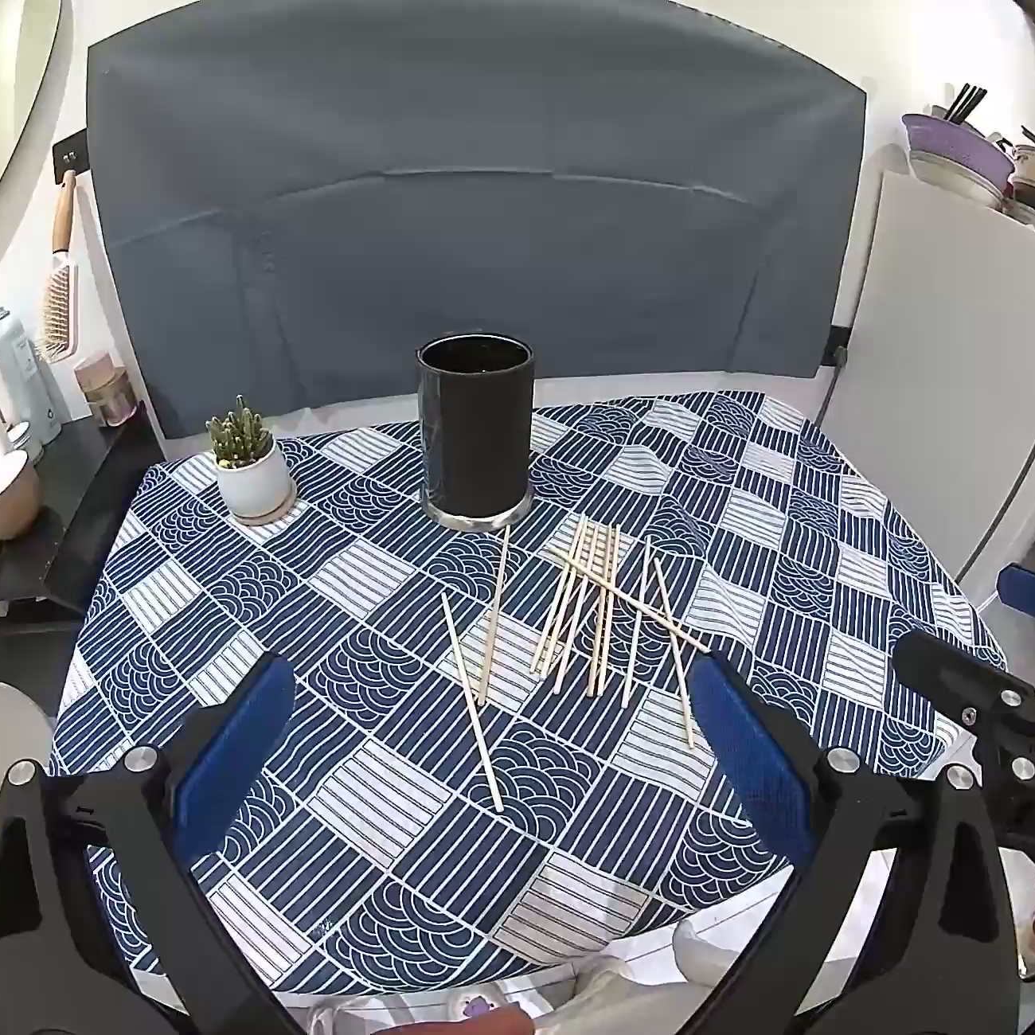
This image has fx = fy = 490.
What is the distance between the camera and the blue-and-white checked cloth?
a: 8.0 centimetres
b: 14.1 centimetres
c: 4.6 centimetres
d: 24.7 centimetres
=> d
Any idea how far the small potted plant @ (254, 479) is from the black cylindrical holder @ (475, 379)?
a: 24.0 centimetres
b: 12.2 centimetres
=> a
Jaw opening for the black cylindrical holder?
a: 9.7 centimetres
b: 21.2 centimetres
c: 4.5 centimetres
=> a
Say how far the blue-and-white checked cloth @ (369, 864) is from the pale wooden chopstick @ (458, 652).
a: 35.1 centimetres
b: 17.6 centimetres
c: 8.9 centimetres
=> b
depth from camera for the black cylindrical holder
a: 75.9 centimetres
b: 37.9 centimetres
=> b
